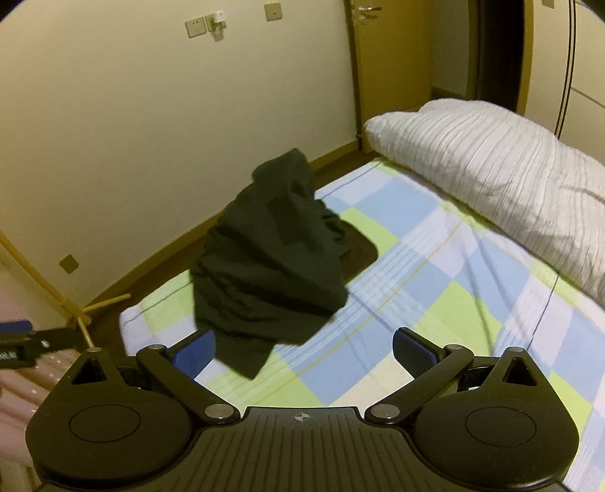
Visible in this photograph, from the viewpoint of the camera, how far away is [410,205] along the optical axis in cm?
51.5

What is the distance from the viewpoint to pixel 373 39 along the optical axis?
2.536 ft

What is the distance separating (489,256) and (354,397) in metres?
0.330

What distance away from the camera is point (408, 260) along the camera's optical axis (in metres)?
0.455

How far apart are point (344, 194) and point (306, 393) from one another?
388mm

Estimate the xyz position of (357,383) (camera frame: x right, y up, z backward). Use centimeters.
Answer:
(7.4, -17.2, -37.4)

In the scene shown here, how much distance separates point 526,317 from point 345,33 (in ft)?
3.485

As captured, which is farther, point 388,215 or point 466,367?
point 388,215

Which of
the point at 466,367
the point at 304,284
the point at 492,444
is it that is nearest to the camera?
the point at 492,444

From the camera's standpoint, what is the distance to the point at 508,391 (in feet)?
0.180

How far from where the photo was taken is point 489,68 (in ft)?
2.772

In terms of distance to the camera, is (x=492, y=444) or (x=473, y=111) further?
(x=473, y=111)

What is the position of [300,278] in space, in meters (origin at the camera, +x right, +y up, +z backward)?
(-0.007, -0.021, -0.379)

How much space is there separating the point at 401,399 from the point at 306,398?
354 millimetres

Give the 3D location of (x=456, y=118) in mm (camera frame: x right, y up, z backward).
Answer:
(312, 300, -468)

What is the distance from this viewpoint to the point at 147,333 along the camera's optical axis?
0.442 meters

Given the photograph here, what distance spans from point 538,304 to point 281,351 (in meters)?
0.441

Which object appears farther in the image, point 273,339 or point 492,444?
point 273,339

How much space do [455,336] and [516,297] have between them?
136 mm

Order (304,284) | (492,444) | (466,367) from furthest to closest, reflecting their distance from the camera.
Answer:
(304,284)
(466,367)
(492,444)

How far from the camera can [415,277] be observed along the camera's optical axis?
0.438 metres

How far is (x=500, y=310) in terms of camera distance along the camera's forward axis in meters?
0.370

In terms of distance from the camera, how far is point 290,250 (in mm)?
387
